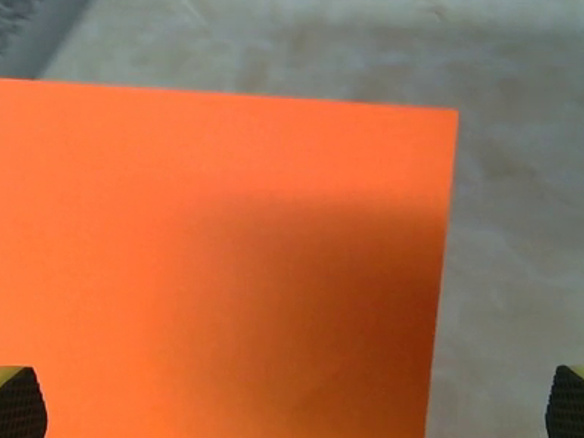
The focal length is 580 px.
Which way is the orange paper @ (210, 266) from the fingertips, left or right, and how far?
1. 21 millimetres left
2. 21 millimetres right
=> 1.
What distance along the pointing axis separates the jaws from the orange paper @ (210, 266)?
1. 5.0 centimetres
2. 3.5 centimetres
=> 1.
